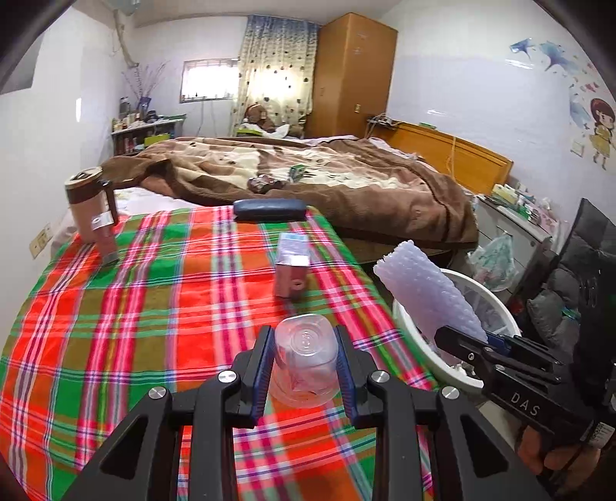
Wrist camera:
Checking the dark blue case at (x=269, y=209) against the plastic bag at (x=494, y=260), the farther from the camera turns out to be the plastic bag.
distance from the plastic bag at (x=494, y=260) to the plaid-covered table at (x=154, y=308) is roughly 116.0 cm
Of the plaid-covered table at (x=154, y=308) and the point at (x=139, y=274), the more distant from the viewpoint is the point at (x=139, y=274).
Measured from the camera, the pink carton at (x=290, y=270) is 25.7 cm away.
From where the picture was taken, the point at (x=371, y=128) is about 189.1 cm away.
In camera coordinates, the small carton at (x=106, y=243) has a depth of 26.7 cm.
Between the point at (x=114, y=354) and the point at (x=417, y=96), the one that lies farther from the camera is the point at (x=417, y=96).
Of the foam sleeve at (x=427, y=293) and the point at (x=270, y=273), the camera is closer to the foam sleeve at (x=427, y=293).
